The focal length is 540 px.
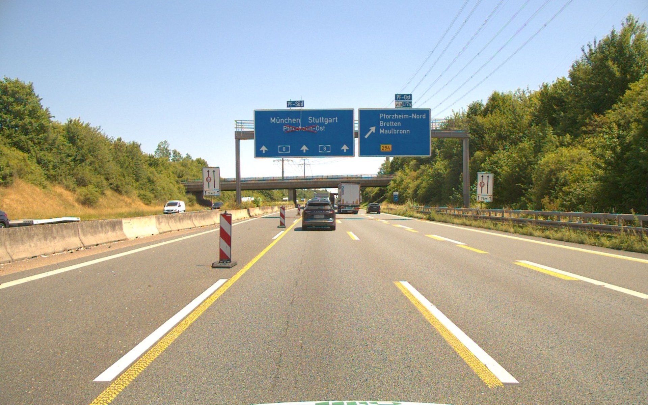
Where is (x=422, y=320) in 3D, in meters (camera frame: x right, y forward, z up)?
(1.22, 7.14, -1.52)

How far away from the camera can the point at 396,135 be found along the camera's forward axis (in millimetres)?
50668

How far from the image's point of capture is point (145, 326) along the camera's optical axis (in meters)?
6.63

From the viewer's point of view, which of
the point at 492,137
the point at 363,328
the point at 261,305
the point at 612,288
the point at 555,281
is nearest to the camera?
the point at 363,328

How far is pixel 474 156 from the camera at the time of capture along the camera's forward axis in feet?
193

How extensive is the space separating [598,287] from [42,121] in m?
74.8

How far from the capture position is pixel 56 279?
10.5 m

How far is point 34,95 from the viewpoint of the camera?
72.9 meters

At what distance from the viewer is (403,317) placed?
735 cm

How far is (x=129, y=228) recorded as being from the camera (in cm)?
2185

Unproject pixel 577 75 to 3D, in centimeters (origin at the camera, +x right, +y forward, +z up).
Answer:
(1946, 4267, 926)

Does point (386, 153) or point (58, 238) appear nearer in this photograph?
point (58, 238)

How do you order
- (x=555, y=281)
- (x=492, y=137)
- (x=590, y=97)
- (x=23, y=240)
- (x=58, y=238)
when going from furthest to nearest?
(x=492, y=137)
(x=590, y=97)
(x=58, y=238)
(x=23, y=240)
(x=555, y=281)

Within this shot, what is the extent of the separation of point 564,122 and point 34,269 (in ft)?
138

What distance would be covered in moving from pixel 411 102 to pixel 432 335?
45955 millimetres

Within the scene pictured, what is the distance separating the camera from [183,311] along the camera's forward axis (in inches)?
298

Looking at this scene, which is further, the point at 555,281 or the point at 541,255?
the point at 541,255

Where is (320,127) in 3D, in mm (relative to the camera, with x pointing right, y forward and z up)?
(-793, 50475, 6297)

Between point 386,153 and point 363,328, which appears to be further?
point 386,153

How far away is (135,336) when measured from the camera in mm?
6165

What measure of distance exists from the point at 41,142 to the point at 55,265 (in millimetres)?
65399

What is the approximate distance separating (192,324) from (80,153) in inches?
3201

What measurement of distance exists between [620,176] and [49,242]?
25573 mm
